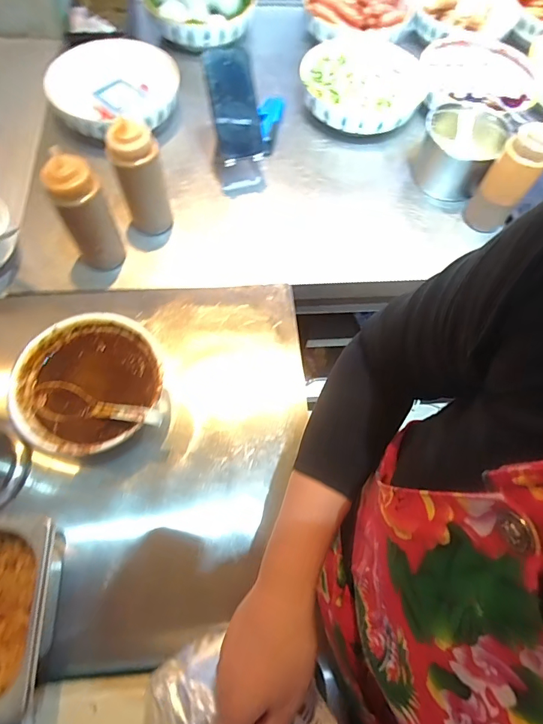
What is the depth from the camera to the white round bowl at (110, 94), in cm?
75.0
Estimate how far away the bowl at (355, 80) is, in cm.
79.3
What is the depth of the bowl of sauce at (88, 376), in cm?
52.2
